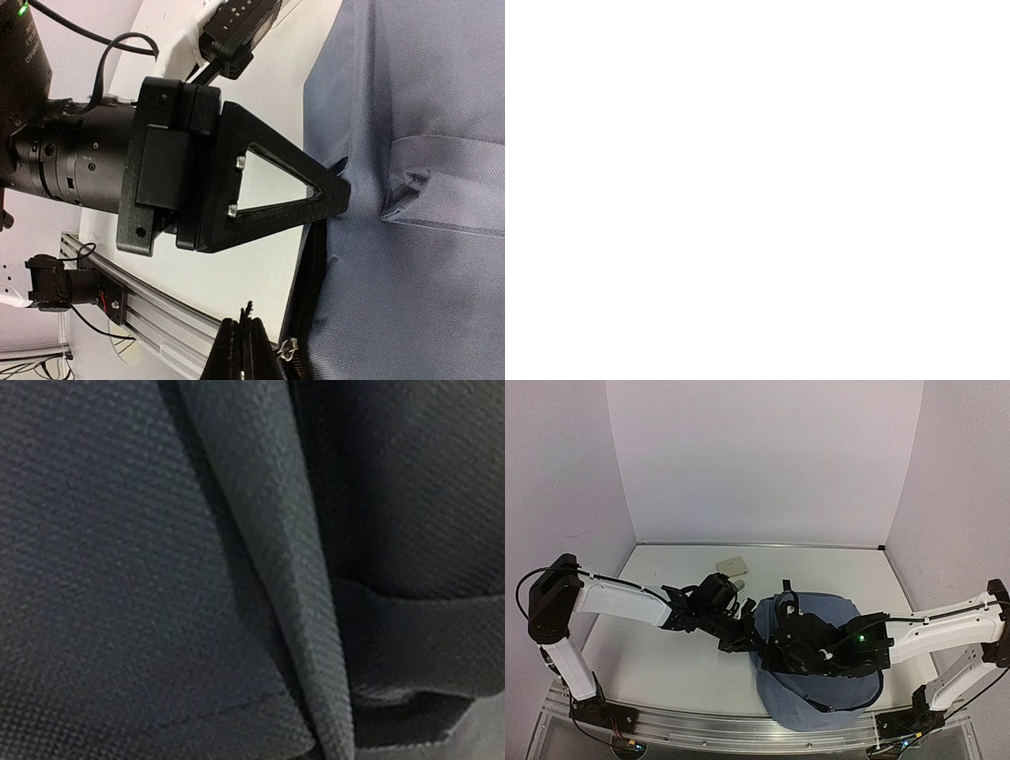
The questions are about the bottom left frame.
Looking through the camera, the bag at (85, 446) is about 73 millimetres away.
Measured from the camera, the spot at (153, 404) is 73 millimetres away.
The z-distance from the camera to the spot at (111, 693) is 87 millimetres.
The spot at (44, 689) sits 84 millimetres from the camera.
